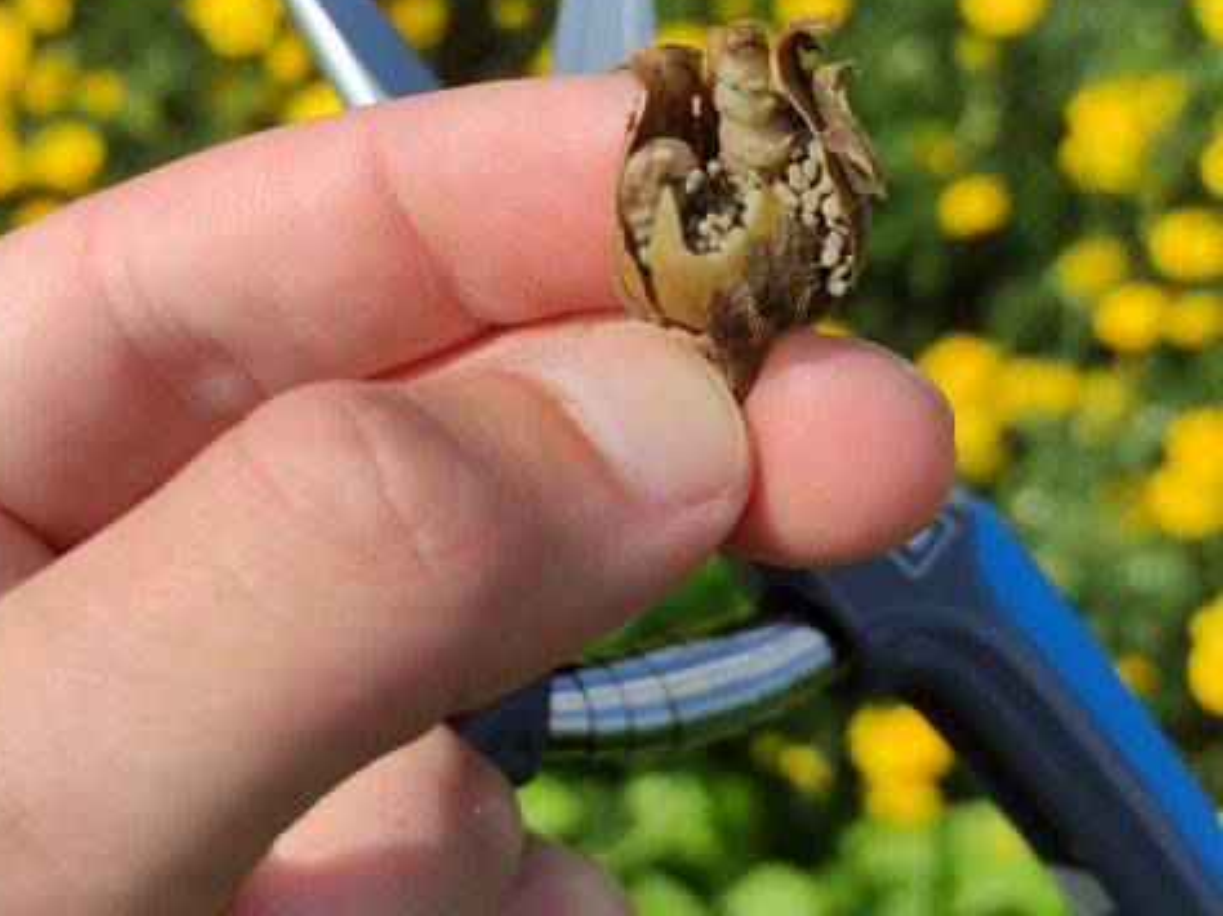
The seed cluster at <819, 215> lies at roughly 0.243 m from the camera.
The point at <125, 295> lies at roughly 0.310 m from the camera.
The range from the camera to the point at <692, 713> is 0.293 m.
The segment joining the point at <692, 713> and the dried seed pod at <741, 192> has a length of 0.066 m.
The real-world distance between the point at <354, 713> and the seed cluster at <819, 215> is approximately 0.050 m.
From where the picture was taken, the dried seed pod at <741, 192> is about 0.242 m away.
